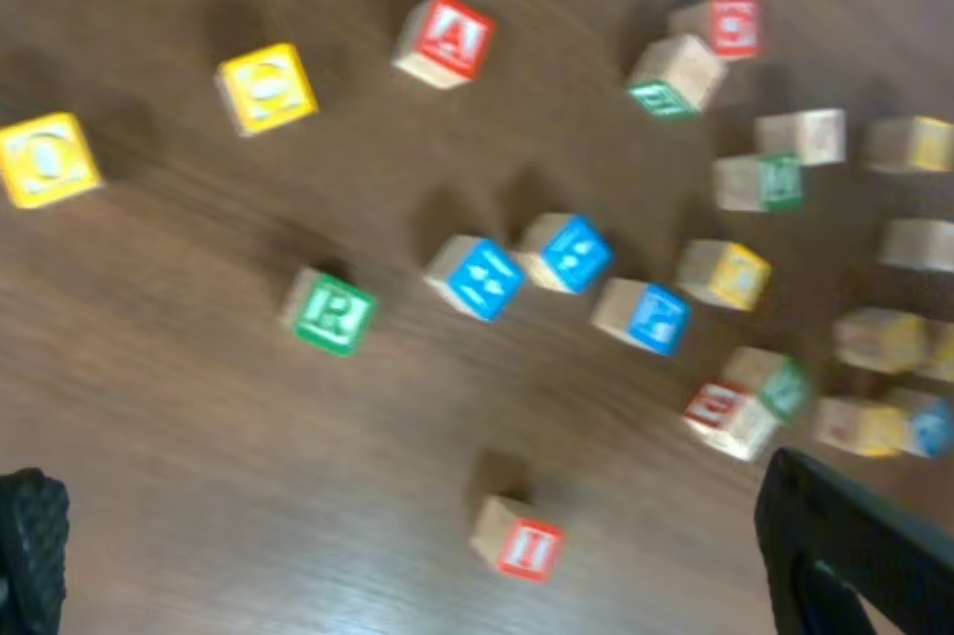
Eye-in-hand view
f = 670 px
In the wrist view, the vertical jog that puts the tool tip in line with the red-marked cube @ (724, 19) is 37 millimetres up.
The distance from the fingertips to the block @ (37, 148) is 224 millimetres.
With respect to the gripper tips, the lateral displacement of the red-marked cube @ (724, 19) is 177 millimetres right.
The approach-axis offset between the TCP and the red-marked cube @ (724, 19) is 303 millimetres.
